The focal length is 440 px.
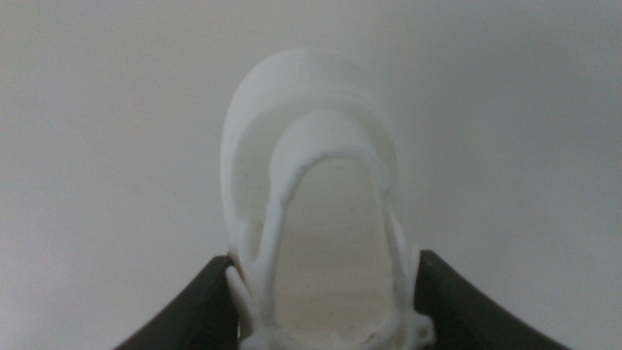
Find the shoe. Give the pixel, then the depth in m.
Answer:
(316,194), 0.140 m

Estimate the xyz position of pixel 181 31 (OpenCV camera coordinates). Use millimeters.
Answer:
(-54, -58, 176)

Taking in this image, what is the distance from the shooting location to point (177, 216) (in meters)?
0.191

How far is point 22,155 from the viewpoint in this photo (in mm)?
179

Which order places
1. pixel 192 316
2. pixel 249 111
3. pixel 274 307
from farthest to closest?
1. pixel 249 111
2. pixel 274 307
3. pixel 192 316

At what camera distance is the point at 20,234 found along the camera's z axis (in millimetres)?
187

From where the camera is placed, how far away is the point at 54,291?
0.636 feet

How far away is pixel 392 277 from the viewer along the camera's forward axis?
0.131 metres

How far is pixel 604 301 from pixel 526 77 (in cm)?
12.1

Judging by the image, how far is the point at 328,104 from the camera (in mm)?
182

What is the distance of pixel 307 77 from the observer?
0.595 feet

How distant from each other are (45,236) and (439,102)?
0.586 ft

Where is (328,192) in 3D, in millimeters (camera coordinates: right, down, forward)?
(4, 5, 140)

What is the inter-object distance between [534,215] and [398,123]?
7.8 centimetres

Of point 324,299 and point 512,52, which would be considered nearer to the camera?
point 324,299

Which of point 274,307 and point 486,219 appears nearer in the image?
point 274,307

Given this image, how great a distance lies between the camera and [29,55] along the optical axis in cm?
17.1

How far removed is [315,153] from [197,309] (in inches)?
2.74
